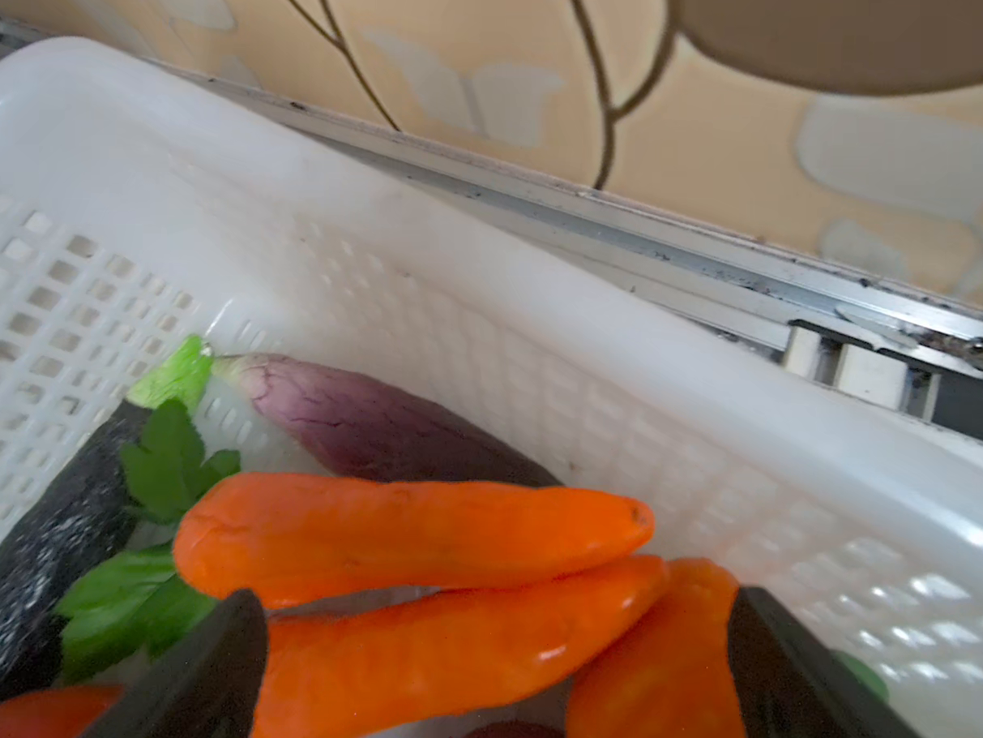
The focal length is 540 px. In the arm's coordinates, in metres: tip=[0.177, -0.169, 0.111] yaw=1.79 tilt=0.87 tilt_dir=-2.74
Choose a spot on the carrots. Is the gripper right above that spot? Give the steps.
Carrots: pixel (417, 534)
Going straight down, the gripper lands at: (525, 600)
Gap right in the image ≈ -0.023 m
Gap up in the image ≈ 0.013 m
Image right, in the arm's axes = (cos(yaw), sin(yaw)) = (cos(1.79), sin(1.79)) = (-0.217, 0.976)
Image up, in the arm's axes = (-sin(yaw), cos(yaw)) = (-0.976, -0.217)
Move = gap right · image right + gap up · image up = -0.023 · (-0.217, 0.976) + 0.013 · (-0.976, -0.217) = (-0.008, -0.025) m
New position = tip + move = (0.177, -0.169) + (-0.008, -0.025) = (0.169, -0.194) m
Distance to move = √((-0.008)² + (-0.025)²) = 0.026 m
Lined up (within 0.02 m)? 0.026 ≥ 0.02, so no
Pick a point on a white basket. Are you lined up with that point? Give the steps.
White basket: pixel (207, 113)
Going straight down, the gripper lands at: (525, 600)
Gap right in the image ≈ -0.071 m
Gap up in the image ≈ 0.107 m
Image right, in the arm's axes = (cos(yaw), sin(yaw)) = (cos(1.79), sin(1.79)) = (-0.217, 0.976)
Image up, in the arm's axes = (-sin(yaw), cos(yaw)) = (-0.976, -0.217)
Move = gap right · image right + gap up · image up = -0.071 · (-0.217, 0.976) + 0.107 · (-0.976, -0.217) = (-0.089, -0.093) m
New position = tip + move = (0.177, -0.169) + (-0.089, -0.093) = (0.088, -0.262) m
Distance to move = √((-0.089)² + (-0.093)²) = 0.129 m
Lined up (within 0.02 m)? 0.129 ≥ 0.02, so no
